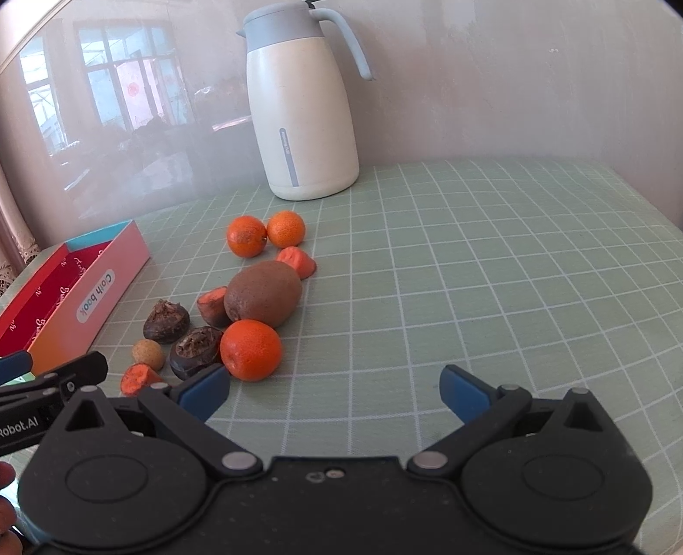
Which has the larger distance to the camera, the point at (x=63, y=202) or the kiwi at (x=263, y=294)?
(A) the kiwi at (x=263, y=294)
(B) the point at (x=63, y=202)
(B) the point at (x=63, y=202)
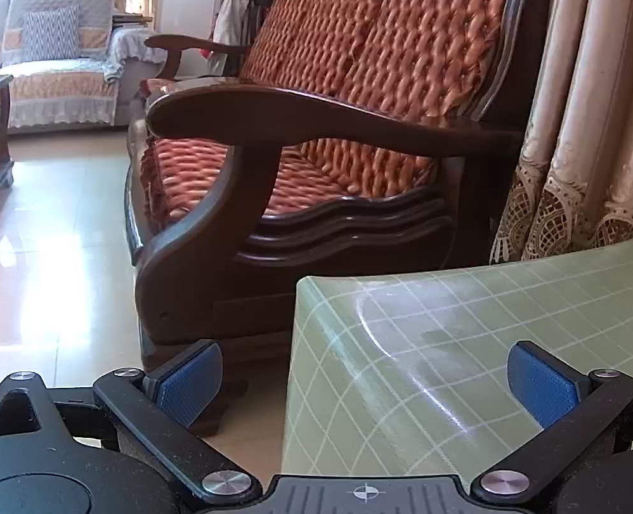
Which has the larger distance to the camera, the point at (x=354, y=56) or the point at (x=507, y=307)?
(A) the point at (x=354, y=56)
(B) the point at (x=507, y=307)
(A) the point at (x=354, y=56)
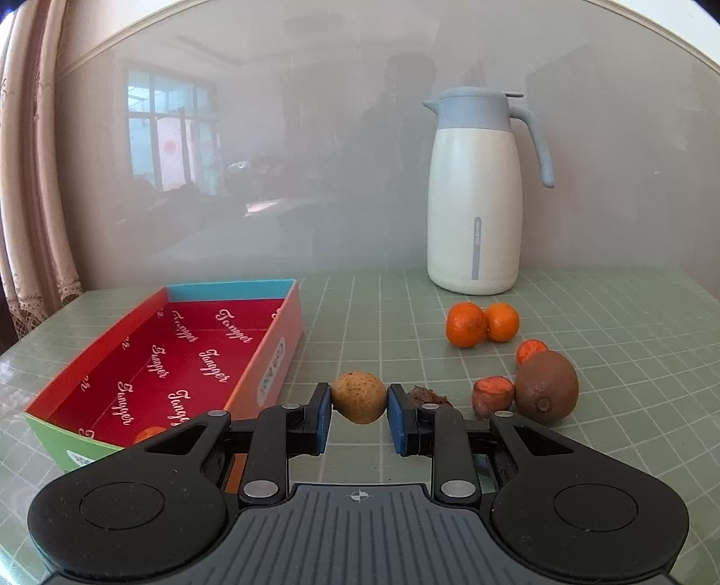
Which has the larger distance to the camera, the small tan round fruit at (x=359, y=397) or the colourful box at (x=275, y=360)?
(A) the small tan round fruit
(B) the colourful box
(B) the colourful box
